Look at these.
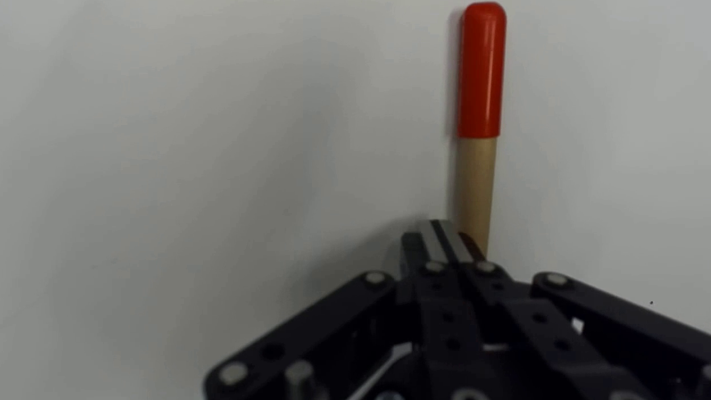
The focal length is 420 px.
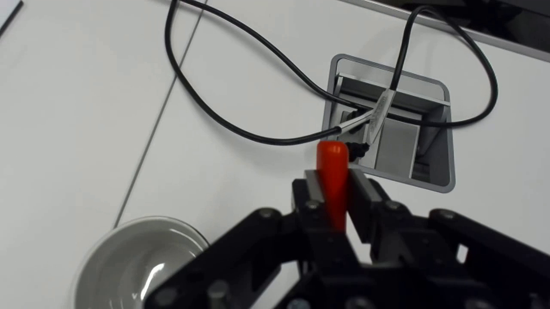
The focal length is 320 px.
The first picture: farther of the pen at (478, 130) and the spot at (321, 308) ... the pen at (478, 130)
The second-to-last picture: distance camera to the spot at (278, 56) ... 15 cm
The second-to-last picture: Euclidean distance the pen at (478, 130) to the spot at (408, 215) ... 4 cm
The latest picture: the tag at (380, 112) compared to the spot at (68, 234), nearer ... the spot at (68, 234)
